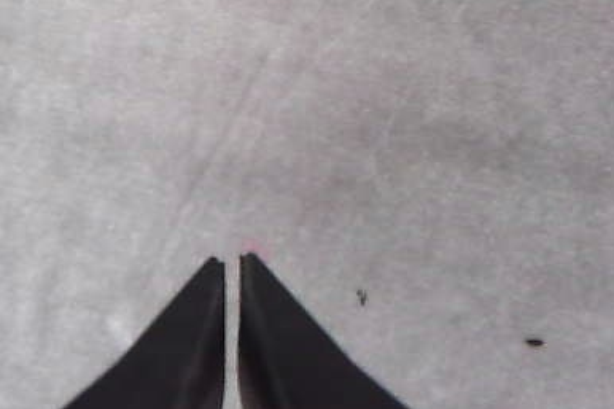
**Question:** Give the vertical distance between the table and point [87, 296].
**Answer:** around 0.0cm

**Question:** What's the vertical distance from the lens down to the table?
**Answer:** around 24.3cm

